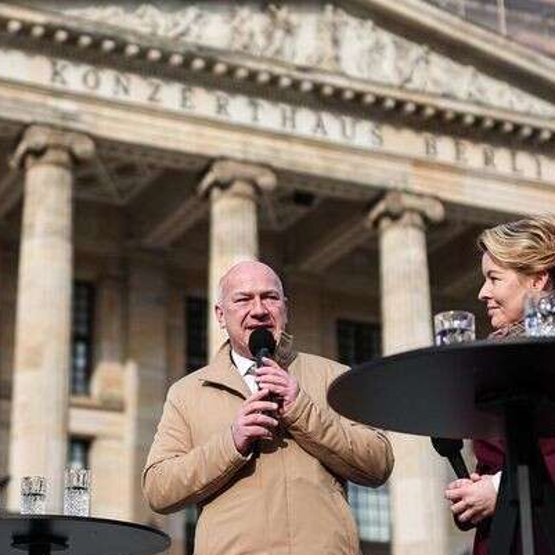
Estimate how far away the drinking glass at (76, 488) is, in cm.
615.0
